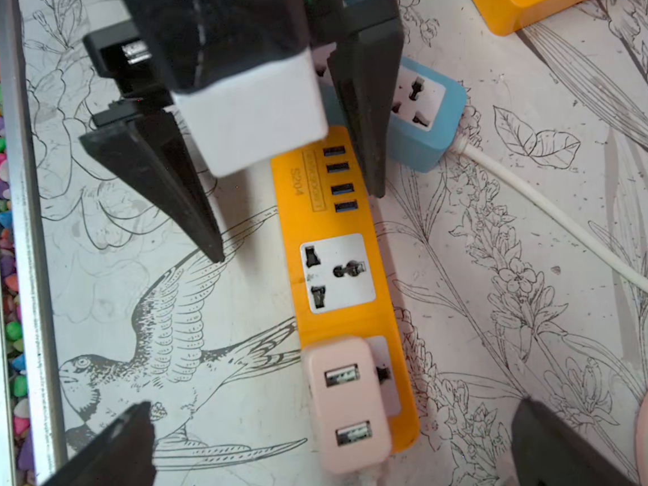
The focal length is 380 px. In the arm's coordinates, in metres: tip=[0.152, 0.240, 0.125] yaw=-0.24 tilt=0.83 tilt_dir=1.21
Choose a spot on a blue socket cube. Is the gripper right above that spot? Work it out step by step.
Blue socket cube: at (423, 113)
Going straight down, the gripper lands at: (314, 401)
Gap right in the picture ≈ 0.064 m
Gap up in the picture ≈ 0.147 m
Picture right, in the arm's axes = (cos(yaw), sin(yaw)) = (cos(-0.24), sin(-0.24)) = (0.971, -0.238)
Picture up, in the arm's axes = (-sin(yaw), cos(yaw)) = (0.238, 0.971)
Move = gap right × picture right + gap up × picture up = 0.064 × (0.971, -0.238) + 0.147 × (0.238, 0.971) = (0.097, 0.128) m
Goal = tip + move = (0.152, 0.240) + (0.097, 0.128) = (0.249, 0.368) m
Distance to move = √(0.097² + 0.128²) = 0.161 m
Lined up (within 0.02 m)? 0.161 ≥ 0.02, so no
